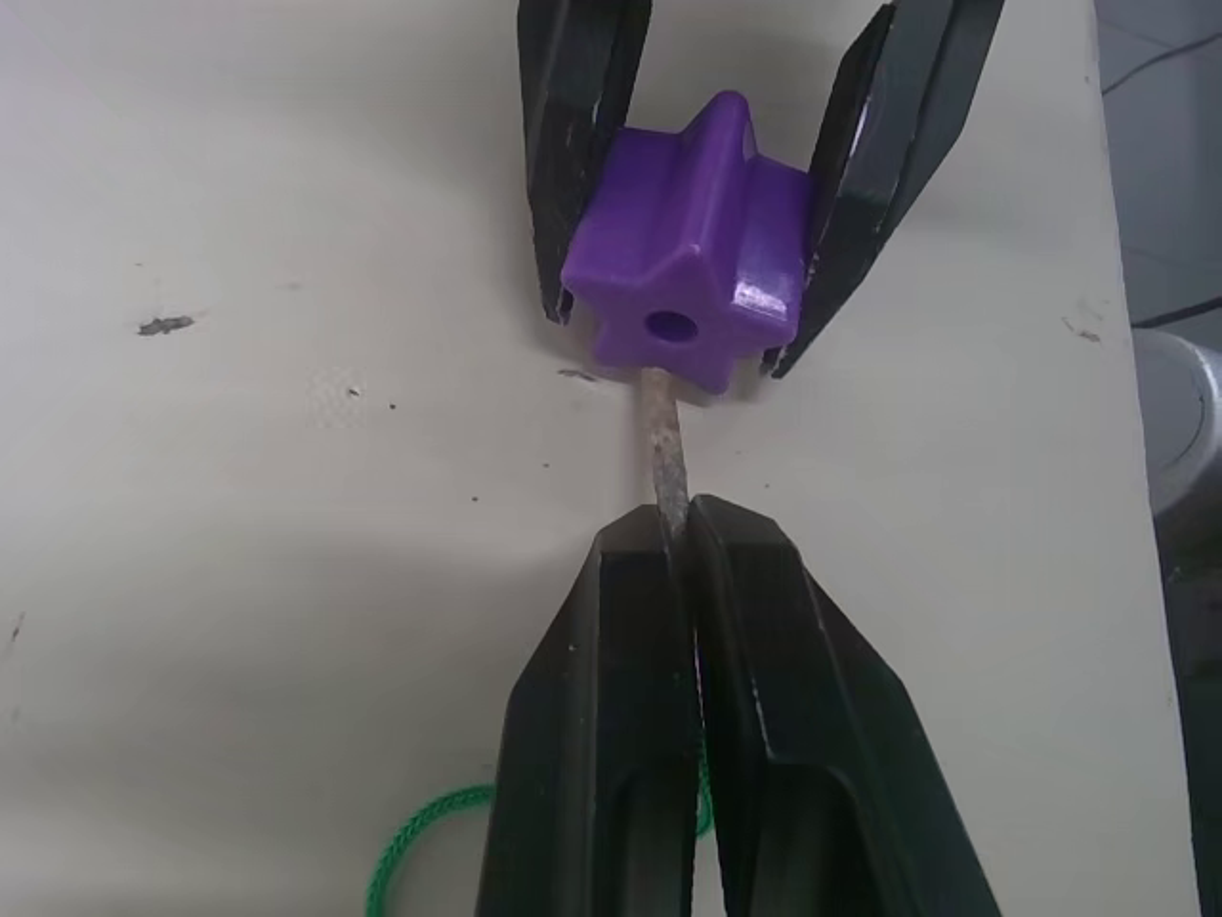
the purple star-edged block range from camera (m): 0.091
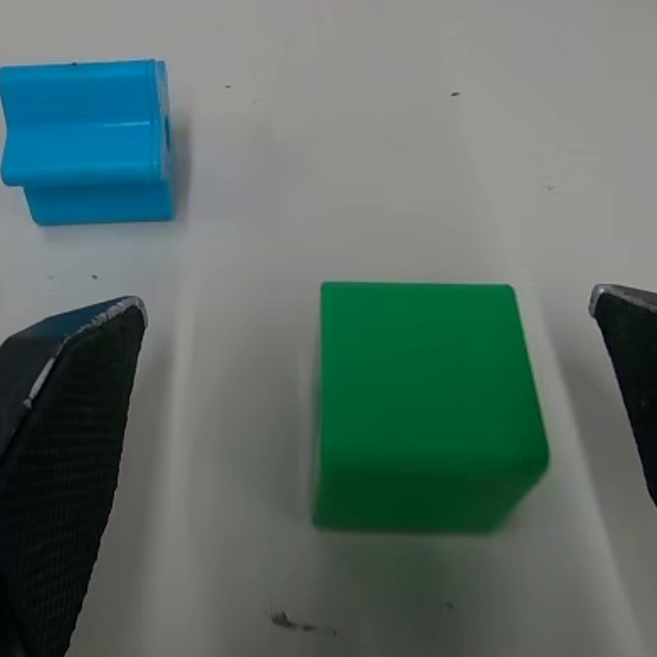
the dark green block range from camera (m): 0.085
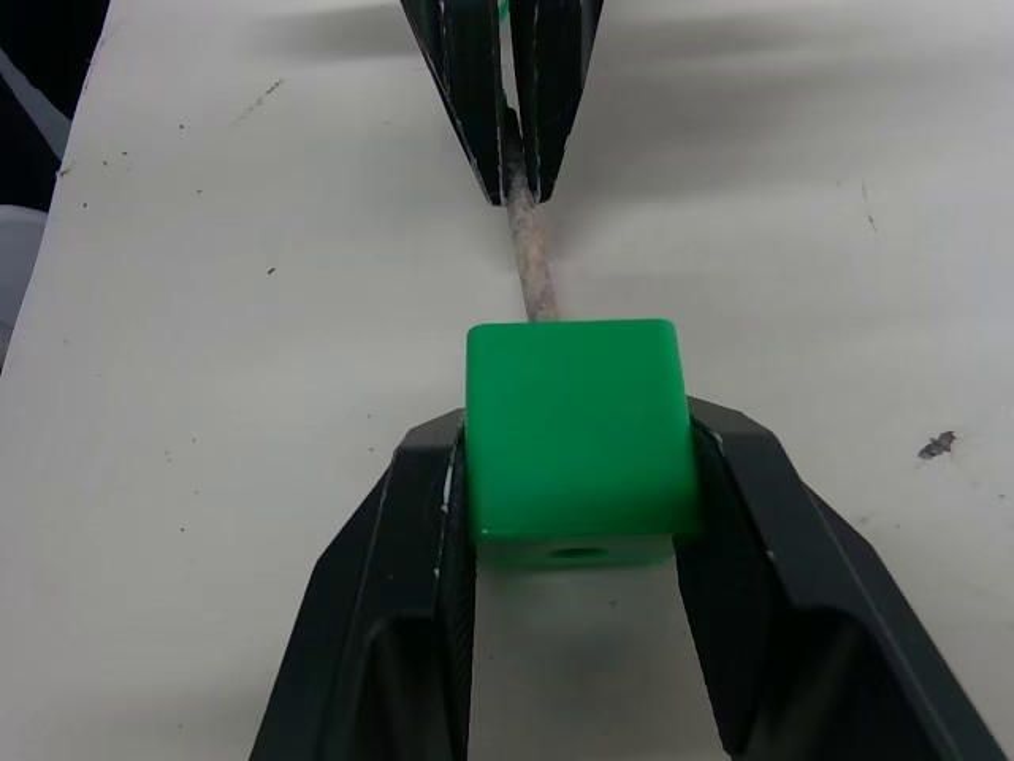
the dark green block range from camera (m): 0.075
